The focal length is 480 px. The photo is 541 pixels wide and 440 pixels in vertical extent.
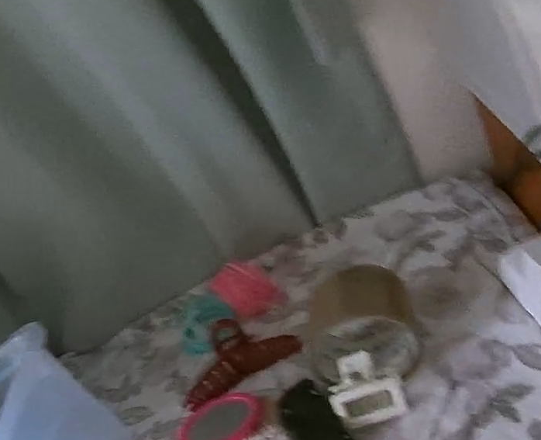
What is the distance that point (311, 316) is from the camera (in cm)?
35.0

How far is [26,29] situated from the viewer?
380 millimetres

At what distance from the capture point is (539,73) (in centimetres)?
27.0

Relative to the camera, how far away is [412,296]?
406 millimetres

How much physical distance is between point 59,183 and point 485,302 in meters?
0.424

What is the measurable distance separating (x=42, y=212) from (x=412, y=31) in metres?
0.424

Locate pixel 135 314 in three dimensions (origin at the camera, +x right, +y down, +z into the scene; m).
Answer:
(-0.177, 0.121, 0.600)

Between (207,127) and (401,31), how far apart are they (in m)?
0.210

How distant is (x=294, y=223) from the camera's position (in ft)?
1.762

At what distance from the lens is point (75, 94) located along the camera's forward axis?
0.427 m

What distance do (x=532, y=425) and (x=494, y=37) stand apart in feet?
0.858

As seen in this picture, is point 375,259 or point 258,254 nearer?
point 375,259

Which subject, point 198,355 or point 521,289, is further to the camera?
point 198,355

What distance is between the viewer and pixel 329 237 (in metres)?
0.536

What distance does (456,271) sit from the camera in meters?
0.402

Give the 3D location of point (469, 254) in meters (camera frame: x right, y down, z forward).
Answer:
(0.181, 0.022, 0.411)

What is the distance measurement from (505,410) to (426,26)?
1.115 feet

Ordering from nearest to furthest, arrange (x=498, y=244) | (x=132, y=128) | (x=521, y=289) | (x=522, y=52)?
1. (x=522, y=52)
2. (x=521, y=289)
3. (x=498, y=244)
4. (x=132, y=128)

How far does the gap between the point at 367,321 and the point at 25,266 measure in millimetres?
423

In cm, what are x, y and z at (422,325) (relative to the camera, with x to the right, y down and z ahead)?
(12.6, 8.1, 37.3)

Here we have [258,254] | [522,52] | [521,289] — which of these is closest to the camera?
[522,52]

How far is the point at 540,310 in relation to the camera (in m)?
0.279

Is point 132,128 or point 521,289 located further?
point 132,128
